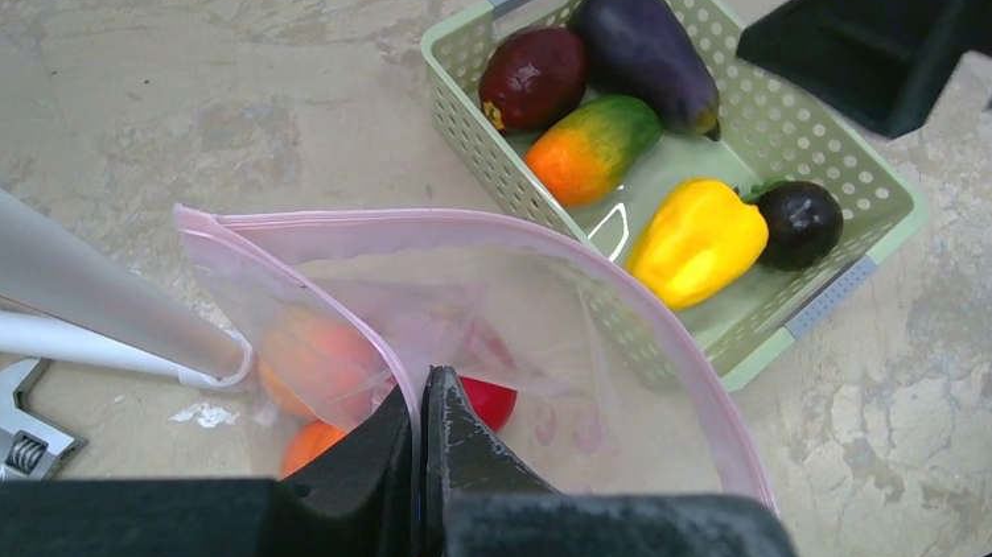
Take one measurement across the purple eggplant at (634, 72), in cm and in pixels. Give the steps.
True span: about 7.1 cm
Edge pixels: (604, 91), (690, 40)
Apparent span = sqrt((690 - 604)^2 + (91 - 40)^2) = 100 px
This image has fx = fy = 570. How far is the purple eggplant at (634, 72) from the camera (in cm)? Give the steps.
Depth = focal length * true span / apparent span = 570 * 7.1 / 100 = 40.5 cm
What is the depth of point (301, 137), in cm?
43.3
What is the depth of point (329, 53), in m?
0.46
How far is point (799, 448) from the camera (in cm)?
39.4
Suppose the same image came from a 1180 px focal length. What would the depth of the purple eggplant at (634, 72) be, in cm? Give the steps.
Depth = focal length * true span / apparent span = 1180 * 7.1 / 100 = 83.8 cm
